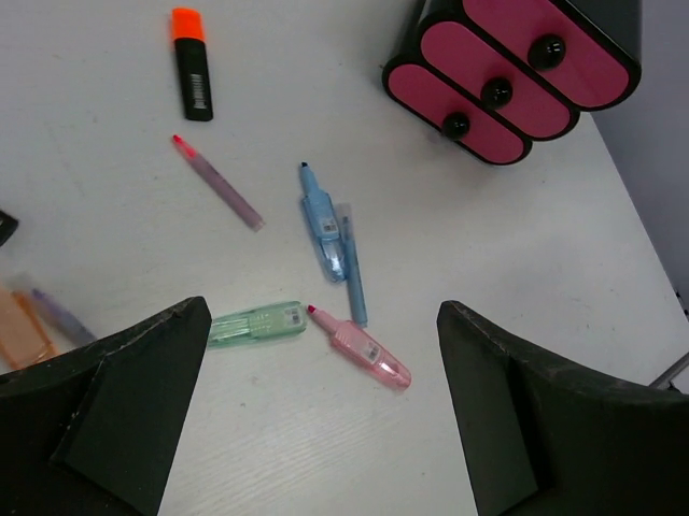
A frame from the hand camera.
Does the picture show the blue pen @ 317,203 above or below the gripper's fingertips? The blue pen @ 317,203 appears above the gripper's fingertips in the picture.
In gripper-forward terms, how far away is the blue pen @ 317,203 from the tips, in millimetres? Approximately 204 mm.
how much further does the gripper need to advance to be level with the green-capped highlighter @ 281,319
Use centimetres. Roughly 9.8 cm ahead of the tips.
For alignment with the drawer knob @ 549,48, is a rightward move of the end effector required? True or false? True.
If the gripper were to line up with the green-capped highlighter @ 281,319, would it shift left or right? Left, no doubt.
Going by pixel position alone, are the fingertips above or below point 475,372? The fingertips appear above point 475,372 in the 2D image.
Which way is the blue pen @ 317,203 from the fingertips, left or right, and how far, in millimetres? Close to 14 mm to the left.
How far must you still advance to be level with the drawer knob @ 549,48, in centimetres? I'd say 28.5 cm.
